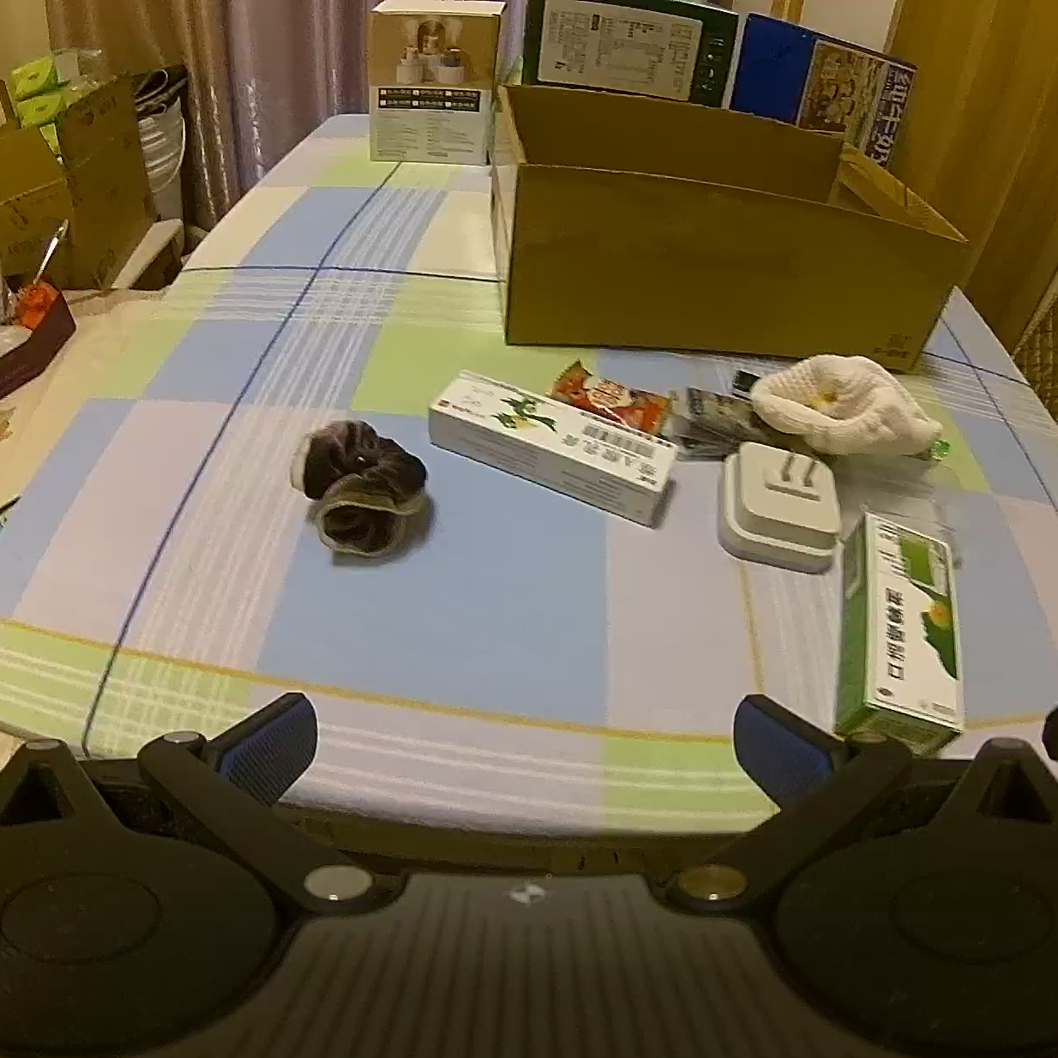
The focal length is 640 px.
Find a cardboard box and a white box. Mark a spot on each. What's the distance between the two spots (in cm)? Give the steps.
Cardboard box: pixel (646, 222), depth ~ 33.8 cm
White box: pixel (612, 465), depth ~ 31.0 cm
Offset in the image plane ~ 15.3 cm
Depth offset = 33.8 - 31.0 = 2.8 cm
Total distance = sqrt(offset in the image plane**2 + depth offset**2) = sqrt(15.3**2 + 2.8**2) = 15.6 cm
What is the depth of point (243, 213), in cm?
51.4
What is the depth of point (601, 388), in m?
0.361
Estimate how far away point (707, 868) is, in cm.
6.2
